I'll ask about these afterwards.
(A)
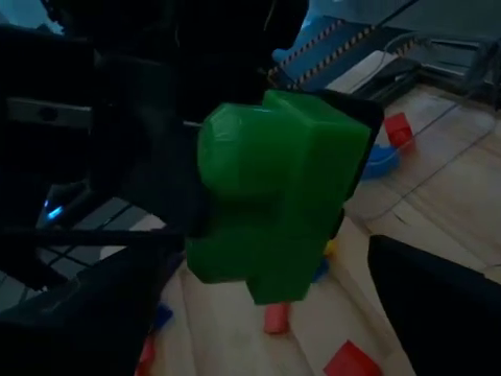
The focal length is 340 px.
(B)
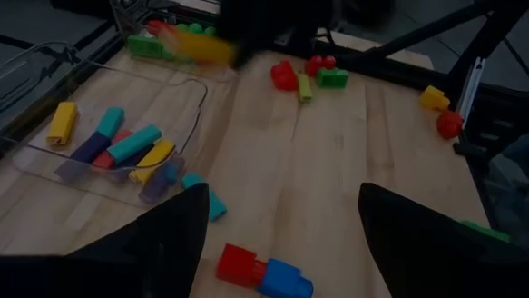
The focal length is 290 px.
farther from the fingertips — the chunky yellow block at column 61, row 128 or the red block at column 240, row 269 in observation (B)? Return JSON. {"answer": "chunky yellow block"}
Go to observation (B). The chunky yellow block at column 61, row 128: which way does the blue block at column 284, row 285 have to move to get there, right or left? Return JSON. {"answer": "left"}
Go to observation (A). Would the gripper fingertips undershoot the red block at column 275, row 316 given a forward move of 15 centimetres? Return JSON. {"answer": true}
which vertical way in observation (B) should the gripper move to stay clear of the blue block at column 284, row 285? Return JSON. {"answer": "up"}
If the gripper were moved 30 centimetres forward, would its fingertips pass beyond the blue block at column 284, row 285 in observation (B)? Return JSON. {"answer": true}
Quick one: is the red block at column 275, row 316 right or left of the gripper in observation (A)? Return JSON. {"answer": "right"}
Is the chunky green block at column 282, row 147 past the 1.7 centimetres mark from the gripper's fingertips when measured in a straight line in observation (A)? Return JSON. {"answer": true}
